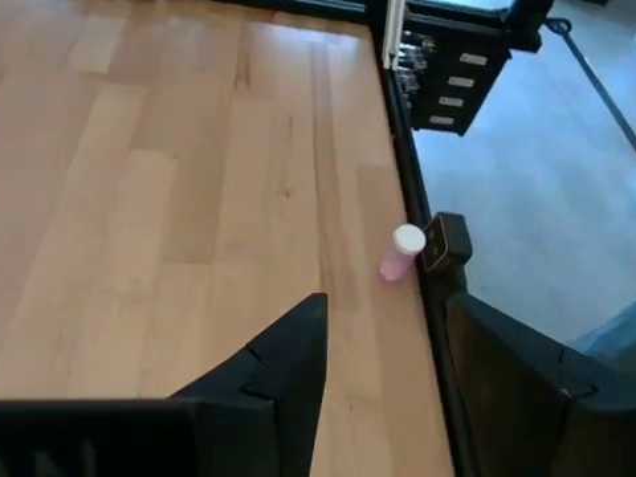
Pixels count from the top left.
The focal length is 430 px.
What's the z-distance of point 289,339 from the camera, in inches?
3.1 in
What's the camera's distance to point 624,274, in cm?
153.5 cm
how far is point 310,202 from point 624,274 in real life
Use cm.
160.8 cm
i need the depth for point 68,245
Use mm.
374 mm
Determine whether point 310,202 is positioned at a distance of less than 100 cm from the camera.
yes
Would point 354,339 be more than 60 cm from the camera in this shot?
no
